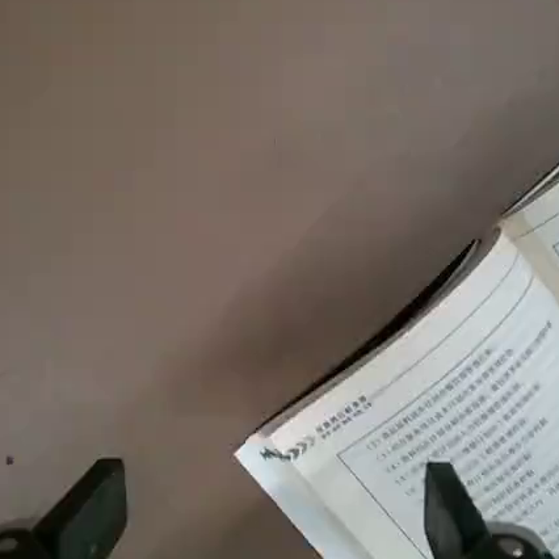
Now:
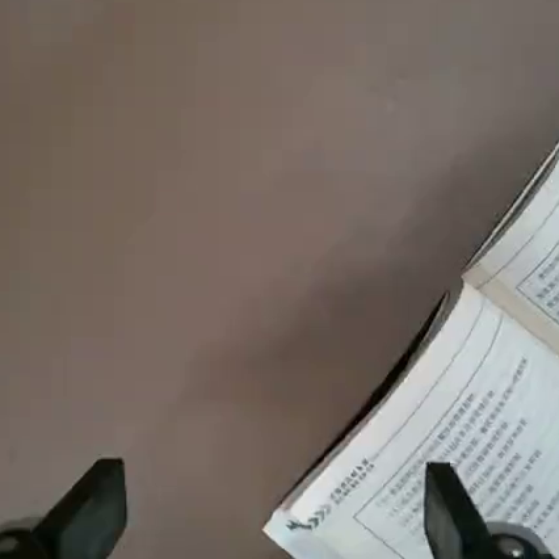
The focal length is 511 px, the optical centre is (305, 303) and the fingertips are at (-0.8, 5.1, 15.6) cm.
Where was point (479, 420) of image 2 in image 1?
[492, 377]
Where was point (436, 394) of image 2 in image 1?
[452, 342]
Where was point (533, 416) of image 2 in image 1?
[547, 383]
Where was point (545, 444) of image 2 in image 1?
[553, 413]
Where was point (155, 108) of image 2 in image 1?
out of view
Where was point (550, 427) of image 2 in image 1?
out of view
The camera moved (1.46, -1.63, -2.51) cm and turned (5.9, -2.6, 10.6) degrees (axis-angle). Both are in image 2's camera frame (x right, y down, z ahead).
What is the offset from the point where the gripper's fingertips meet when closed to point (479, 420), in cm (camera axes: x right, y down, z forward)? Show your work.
Match in image 1: (492, 377)
Lens distortion: small
Without the rotation = (492, 377) rotated by (-5.9, 2.6, -10.6) degrees = (538, 394)
Disparity in x = 538 - 479 = 59 px
Pixels from centre = 538 - 305 = 233 px
Depth = (focal length * move right - pixels from centre * move ahead) / disparity = (511 * 1.46 - 233 * (-2.51)) / 59 = (746.06 - (-584.83)) / 59 = 1330.89 / 59 = 22.6 cm
Right of the camera = (x - centre x) * depth / focal length = (479 - 305) * 22.6 / 511 = 7.7 cm
Down from the camera = (y - centre y) * depth / focal length = (420 - 303) * 22.6 / 511 = 5.2 cm
From the fingertips = (right, down, depth) - fingertips = (7.7, 5.2, 22.6) - (-0.8, 5.1, 15.6) = (8.5, 0.1, 7.0) cm
If I closed now, would that point be between the fingertips? no
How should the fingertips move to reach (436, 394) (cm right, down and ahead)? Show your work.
Match in image 1: (452, 342)
Lens distortion: small
Without the rotation = (452, 342) rotated by (-5.9, 2.6, -10.6) degrees = (489, 365)
Disparity in x = 489 - 436 = 53 px
Pixels from centre = 489 - 305 = 184 px
Depth = (focal length * move right - pixels from centre * move ahead) / disparity = (511 * 1.46 - 184 * (-2.51)) / 53 = (746.06 - (-461.84)) / 53 = 1207.9 / 53 = 22.8 cm
Right of the camera = (x - centre x) * depth / focal length = (436 - 305) * 22.8 / 511 = 5.8 cm
Down from the camera = (y - centre y) * depth / focal length = (394 - 303) * 22.8 / 511 = 4.1 cm
From the fingertips = (right, down, depth) - fingertips = (5.8, 4.1, 22.8) - (-0.8, 5.1, 15.6) = (6.6, -1.0, 7.2) cm
If I closed now, would that point be between the fingertips? no
